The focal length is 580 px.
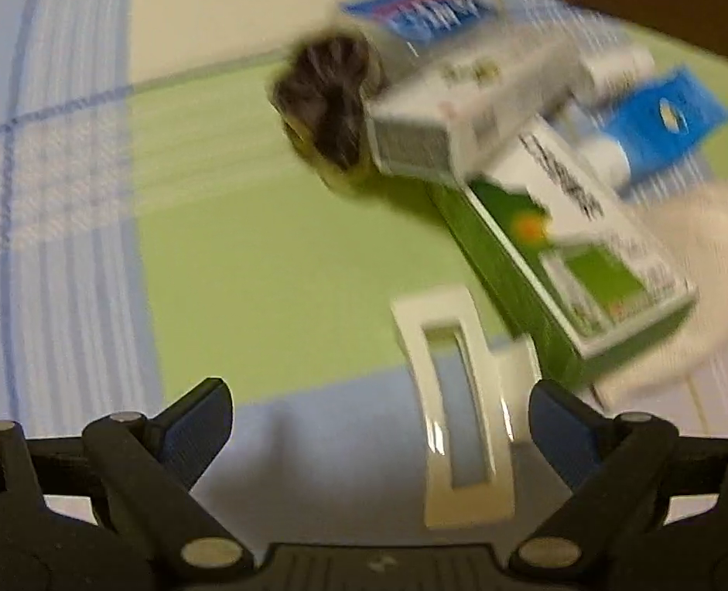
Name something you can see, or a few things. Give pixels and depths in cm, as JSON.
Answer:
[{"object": "white cloth", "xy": [699, 261], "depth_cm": 19.3}, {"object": "checked tablecloth", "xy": [34, 192], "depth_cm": 25.1}]

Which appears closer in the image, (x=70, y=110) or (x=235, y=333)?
(x=235, y=333)

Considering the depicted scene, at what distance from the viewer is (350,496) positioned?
0.212m

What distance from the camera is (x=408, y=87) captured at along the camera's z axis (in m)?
0.214

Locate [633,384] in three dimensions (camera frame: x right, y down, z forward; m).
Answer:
(0.107, 0.037, 0.211)

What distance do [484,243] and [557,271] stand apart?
0.111ft

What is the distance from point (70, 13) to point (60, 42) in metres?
0.025

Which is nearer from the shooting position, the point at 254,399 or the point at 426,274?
the point at 254,399

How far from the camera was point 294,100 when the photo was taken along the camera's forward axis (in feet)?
0.731

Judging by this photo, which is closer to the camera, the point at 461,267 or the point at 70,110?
the point at 461,267

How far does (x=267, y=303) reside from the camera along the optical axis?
237 millimetres

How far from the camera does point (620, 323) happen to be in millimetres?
177

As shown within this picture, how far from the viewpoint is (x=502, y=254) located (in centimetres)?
20.2

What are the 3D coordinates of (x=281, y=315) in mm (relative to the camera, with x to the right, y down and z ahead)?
(-34, 9, 236)

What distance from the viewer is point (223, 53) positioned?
281mm

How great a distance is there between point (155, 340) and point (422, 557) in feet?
0.630

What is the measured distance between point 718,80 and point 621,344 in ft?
0.760

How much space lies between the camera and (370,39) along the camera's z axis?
0.214 meters
